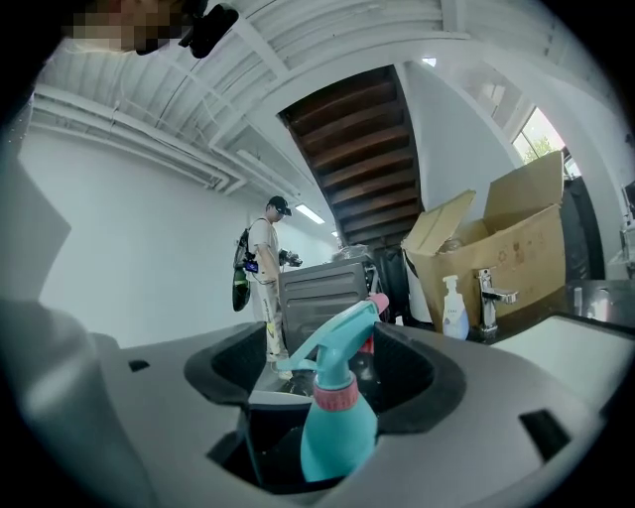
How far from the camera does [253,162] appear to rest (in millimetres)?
1605

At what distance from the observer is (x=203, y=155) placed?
4.063 ft

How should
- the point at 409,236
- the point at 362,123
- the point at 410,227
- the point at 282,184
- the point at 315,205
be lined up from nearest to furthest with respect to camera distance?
the point at 409,236
the point at 362,123
the point at 410,227
the point at 282,184
the point at 315,205

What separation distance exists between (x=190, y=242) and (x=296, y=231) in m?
2.348

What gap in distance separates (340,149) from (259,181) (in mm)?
1299

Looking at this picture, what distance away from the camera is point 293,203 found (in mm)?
2798

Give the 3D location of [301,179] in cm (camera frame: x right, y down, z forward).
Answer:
(-26.8, -126.6, 244.5)

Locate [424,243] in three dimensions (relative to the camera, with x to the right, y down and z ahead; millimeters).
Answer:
(437, -33, 530)

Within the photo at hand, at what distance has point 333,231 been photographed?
481.5 cm

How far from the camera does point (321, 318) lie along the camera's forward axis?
714mm

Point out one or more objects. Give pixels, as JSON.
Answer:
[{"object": "pink collar", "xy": [335, 394]}]

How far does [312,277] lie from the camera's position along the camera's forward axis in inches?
30.12

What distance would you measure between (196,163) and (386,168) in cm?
222.8

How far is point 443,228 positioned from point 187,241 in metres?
2.148

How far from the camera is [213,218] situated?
1761mm

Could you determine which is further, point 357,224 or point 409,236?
point 357,224

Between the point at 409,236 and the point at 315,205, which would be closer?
the point at 409,236

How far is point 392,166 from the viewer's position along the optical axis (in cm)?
153.2
